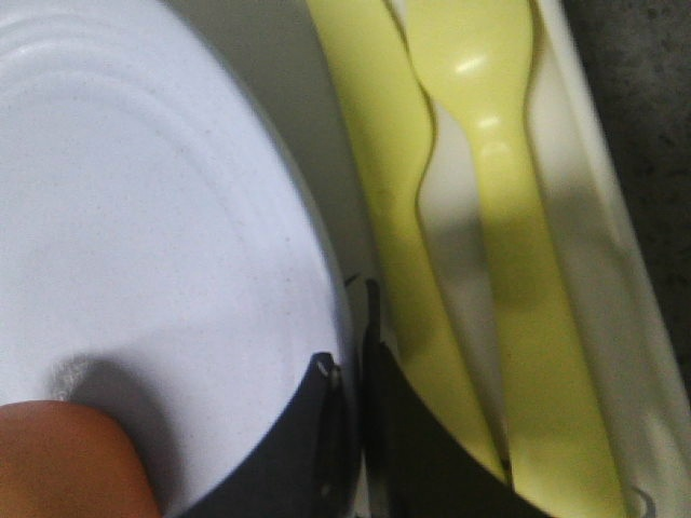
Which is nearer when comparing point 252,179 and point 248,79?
point 252,179

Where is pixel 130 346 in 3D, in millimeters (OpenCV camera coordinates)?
(-64, 30, 161)

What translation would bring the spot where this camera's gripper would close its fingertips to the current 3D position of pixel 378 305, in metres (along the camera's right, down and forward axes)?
(0.006, -0.016, 0.022)

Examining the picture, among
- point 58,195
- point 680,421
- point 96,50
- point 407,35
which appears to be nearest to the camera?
point 680,421

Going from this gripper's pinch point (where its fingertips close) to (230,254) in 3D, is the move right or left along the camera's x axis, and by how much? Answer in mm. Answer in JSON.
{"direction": "left", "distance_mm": 32}

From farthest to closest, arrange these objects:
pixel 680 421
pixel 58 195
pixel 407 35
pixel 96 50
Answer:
1. pixel 58 195
2. pixel 96 50
3. pixel 407 35
4. pixel 680 421

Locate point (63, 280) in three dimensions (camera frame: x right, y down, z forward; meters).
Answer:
(-0.089, 0.011, 0.171)

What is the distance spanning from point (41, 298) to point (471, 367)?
140mm

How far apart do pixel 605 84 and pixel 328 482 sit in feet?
0.302

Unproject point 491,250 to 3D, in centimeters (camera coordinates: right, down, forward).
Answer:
(3.3, 0.1, 11.8)

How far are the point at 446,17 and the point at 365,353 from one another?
0.074 metres

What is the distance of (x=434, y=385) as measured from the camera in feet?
0.419

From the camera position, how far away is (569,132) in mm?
106

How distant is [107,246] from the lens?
0.159 meters

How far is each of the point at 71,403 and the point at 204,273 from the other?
0.223ft

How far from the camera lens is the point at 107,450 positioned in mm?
158

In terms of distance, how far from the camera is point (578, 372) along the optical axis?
0.359ft

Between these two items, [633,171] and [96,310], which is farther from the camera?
[96,310]

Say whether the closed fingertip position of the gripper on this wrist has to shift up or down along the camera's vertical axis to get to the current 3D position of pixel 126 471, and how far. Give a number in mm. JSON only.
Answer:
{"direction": "down", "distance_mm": 35}

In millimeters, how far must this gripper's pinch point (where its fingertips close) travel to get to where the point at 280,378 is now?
27

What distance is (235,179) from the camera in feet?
0.428

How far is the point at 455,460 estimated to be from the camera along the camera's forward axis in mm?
73

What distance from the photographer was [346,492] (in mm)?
85

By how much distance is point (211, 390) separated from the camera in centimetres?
14.9

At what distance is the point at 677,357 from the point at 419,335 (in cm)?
5.3

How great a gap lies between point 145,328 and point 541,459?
0.366 ft

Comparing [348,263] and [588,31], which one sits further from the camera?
[348,263]
